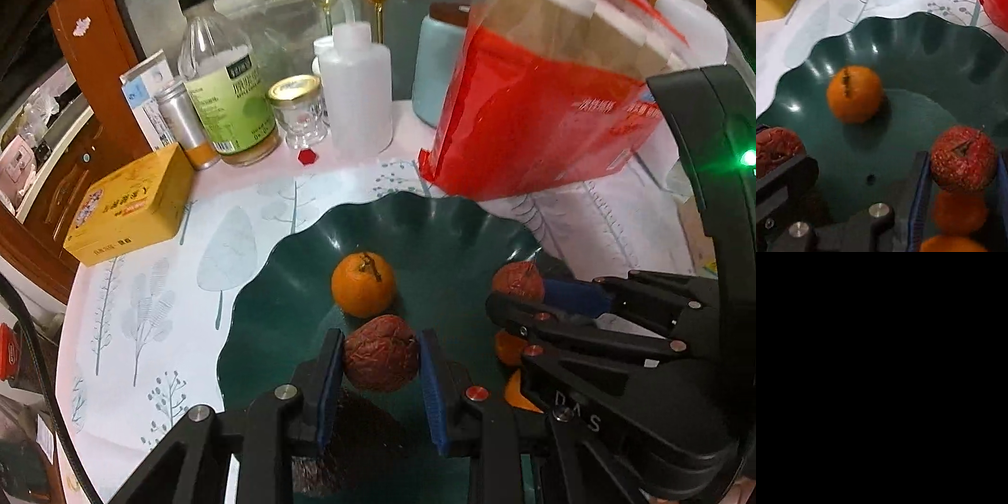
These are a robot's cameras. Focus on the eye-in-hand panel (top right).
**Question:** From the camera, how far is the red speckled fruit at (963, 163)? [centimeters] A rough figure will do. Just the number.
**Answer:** 10

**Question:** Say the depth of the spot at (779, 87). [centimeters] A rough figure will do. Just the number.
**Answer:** 22

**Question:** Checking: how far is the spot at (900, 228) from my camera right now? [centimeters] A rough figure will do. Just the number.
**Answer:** 8

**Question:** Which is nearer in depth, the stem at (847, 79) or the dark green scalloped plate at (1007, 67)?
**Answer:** dark green scalloped plate

